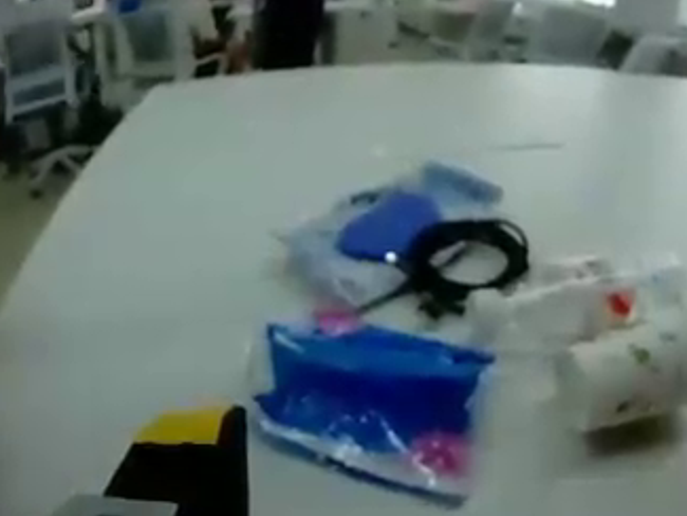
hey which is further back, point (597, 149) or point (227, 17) point (227, 17)
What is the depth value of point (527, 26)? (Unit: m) approximately 2.584 m
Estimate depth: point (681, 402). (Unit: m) approximately 0.194 m
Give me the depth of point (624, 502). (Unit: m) approximately 0.183 m
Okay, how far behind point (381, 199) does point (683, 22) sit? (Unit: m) approximately 1.508 m
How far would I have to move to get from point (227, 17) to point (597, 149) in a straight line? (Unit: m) approximately 3.015 m
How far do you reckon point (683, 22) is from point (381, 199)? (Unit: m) approximately 2.934 m
